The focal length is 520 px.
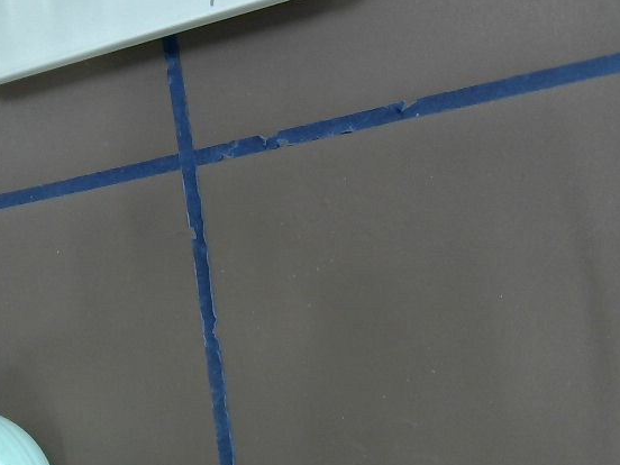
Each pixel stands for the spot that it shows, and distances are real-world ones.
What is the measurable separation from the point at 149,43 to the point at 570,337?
295 millimetres

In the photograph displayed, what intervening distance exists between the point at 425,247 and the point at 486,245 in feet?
0.104

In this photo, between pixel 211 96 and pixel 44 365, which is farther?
pixel 44 365

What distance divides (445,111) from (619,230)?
105 millimetres

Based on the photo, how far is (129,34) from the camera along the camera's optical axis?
324 millimetres

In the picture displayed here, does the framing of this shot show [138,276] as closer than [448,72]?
No

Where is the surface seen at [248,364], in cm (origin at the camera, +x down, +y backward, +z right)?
(7.7, -30.2, -3.5)

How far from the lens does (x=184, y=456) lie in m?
0.311

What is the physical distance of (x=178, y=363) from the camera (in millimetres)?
314

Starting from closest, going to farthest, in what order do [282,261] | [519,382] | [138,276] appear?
[519,382], [282,261], [138,276]

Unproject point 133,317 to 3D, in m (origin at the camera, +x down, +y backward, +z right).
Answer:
(0.052, -0.323, -0.109)

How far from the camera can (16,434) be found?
313 millimetres

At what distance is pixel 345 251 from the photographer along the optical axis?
0.950 feet

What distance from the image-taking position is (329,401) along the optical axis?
0.289m

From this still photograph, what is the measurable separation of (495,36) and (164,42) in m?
0.196

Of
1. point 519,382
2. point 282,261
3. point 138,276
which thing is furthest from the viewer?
point 138,276

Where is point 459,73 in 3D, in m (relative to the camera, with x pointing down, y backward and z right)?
(-0.085, -0.276, 0.080)

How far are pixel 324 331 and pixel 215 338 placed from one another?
0.067 m

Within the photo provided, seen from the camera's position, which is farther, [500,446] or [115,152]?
[115,152]

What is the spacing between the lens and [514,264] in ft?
0.873

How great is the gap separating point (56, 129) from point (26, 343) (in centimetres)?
14.1

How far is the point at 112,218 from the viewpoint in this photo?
12.96 inches

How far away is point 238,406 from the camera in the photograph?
0.994 feet
